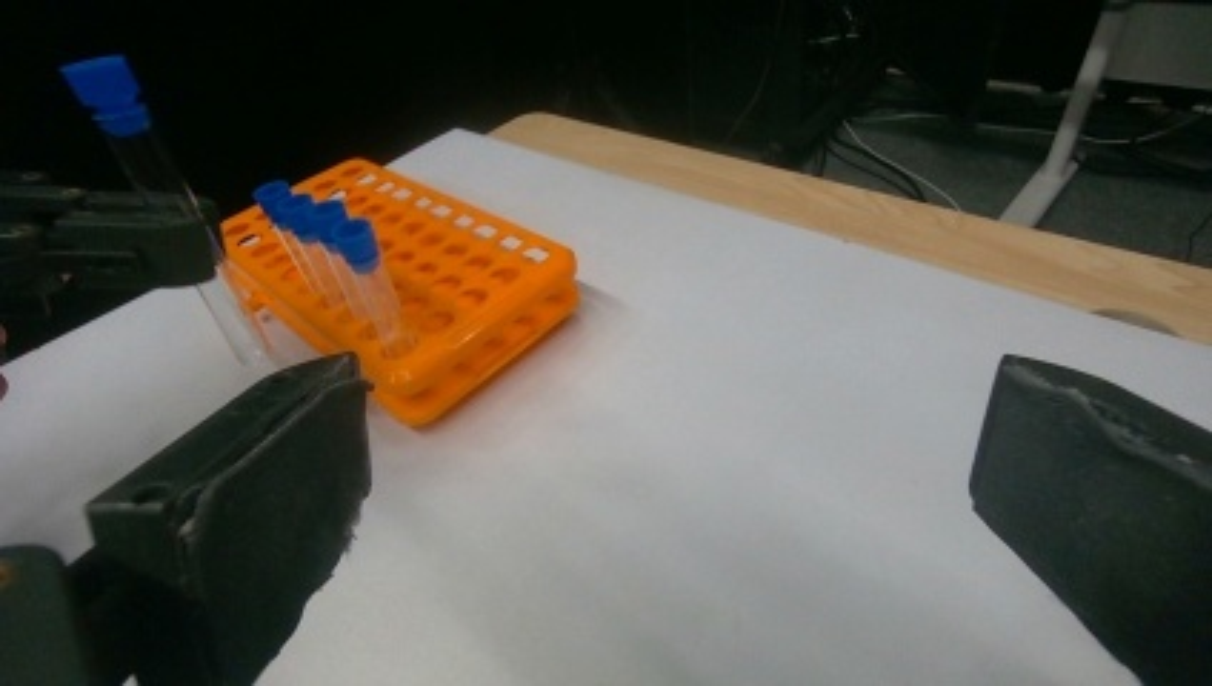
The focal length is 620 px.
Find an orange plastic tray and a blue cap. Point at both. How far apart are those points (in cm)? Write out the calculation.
Orange plastic tray: at (481, 275), depth ≈ 33.3 cm
Blue cap: at (98, 78), depth ≈ 19.1 cm
Difference in the image plane ≈ 10.2 cm
Depth difference = 33.3 − 19.1 = 14.2 cm
Total distance = √(difference in the image plane² + depth difference²) = √(10.2² + 14.2²) = 17.5 cm
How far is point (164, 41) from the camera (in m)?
0.833
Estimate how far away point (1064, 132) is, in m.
1.366
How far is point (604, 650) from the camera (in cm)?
22.8
